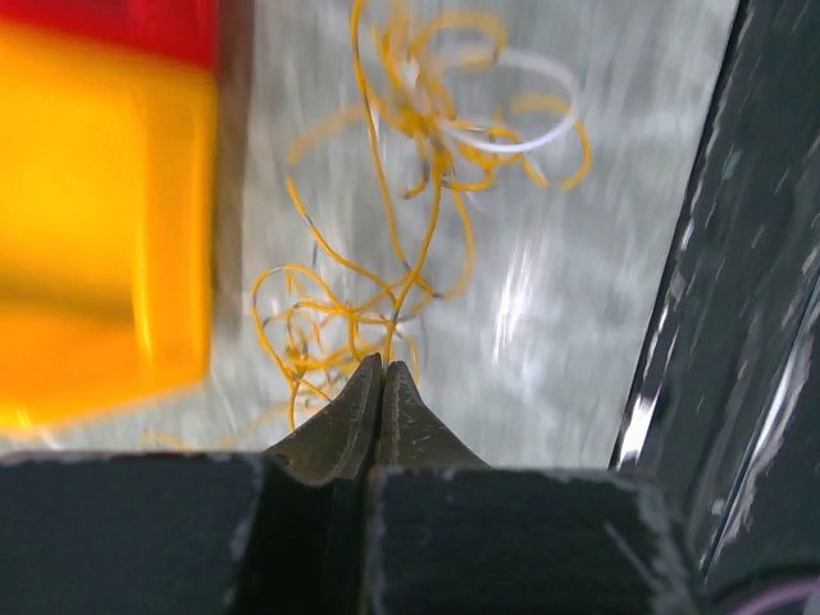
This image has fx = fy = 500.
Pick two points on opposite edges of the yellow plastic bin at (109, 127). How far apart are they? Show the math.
Actual span ≈ 12.3 cm
Edges: (108, 46), (108, 411)
Span in pixels = 411 − 46 = 365 px
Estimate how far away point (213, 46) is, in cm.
17.4
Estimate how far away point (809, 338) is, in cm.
22.2
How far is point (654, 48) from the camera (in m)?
0.194
